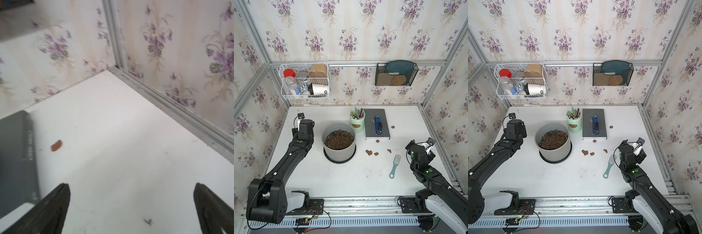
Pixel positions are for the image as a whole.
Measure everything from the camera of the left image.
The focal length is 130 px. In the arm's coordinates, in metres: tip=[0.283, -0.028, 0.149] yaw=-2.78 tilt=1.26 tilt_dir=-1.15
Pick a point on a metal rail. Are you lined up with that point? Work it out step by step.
Metal rail: pixel (204, 126)
Spot straight below the gripper: (144, 225)
Gap right in the picture ≈ 0.163 m
Gap up in the picture ≈ 0.192 m
Picture right, in the arm's axes = (cos(yaw), sin(yaw)) = (cos(-2.78), sin(-2.78)) = (-0.935, -0.354)
Picture up, in the arm's axes = (-sin(yaw), cos(yaw)) = (0.354, -0.935)
Move = gap right × picture right + gap up × picture up = 0.163 × (-0.935, -0.354) + 0.192 × (0.354, -0.935) = (-0.084, -0.237) m
New position = tip + move = (0.283, -0.028) + (-0.084, -0.237) = (0.199, -0.265) m
Length of the move = √((-0.084)² + (-0.237)²) = 0.251 m
Lined up (within 0.02 m)? 0.251 ≥ 0.02, so no
